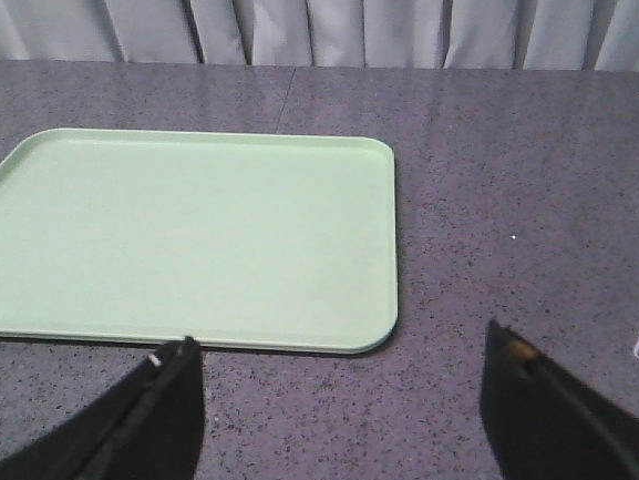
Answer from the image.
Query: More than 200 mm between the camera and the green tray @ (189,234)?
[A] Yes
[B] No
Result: A
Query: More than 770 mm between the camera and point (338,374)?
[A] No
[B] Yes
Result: A
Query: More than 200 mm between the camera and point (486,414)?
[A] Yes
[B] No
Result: B
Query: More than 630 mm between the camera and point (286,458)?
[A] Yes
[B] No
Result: B
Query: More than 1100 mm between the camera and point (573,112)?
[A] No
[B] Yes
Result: A
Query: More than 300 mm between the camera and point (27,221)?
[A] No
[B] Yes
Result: B
